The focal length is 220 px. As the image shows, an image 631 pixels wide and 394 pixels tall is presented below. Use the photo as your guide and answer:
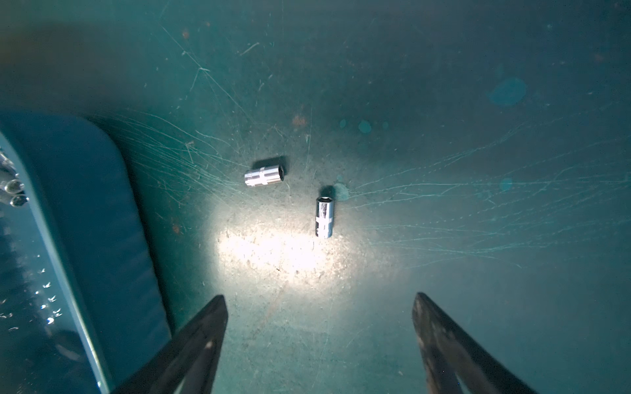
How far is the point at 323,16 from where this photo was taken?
13.7 centimetres

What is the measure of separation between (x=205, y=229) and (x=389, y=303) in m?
0.158

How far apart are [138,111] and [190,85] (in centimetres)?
4.8

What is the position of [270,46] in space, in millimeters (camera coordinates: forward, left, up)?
(145, 28, 88)

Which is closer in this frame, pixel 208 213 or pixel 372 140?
pixel 372 140

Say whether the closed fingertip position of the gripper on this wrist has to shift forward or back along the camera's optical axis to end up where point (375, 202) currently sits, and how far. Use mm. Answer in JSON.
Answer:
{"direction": "forward", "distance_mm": 63}

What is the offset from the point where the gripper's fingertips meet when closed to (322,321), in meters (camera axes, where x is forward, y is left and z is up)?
(0.092, -0.006, -0.053)

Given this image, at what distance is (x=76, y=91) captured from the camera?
6.67 inches

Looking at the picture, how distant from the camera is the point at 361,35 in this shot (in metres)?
0.137

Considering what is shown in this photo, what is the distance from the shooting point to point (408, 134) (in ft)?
0.478

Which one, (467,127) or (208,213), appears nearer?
(467,127)

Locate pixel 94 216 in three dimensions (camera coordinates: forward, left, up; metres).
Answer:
(0.143, 0.143, -0.016)

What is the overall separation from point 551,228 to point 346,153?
14.5 cm

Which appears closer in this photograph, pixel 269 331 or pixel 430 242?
pixel 430 242

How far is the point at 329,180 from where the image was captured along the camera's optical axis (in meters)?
0.159

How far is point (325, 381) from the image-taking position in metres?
0.201

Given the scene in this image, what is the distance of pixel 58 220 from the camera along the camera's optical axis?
0.122 m

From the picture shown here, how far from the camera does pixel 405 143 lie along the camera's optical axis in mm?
147

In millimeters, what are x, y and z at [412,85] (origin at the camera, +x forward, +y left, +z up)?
(139, -62, 62)

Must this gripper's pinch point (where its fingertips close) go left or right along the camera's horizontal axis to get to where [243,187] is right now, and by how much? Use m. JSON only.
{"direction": "left", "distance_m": 0.055}

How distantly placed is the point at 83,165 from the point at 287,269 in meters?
0.152

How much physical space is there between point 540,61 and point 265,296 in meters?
0.240

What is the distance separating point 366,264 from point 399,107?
0.107 metres

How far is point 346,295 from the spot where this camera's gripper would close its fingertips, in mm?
91

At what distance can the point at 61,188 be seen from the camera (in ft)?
0.413
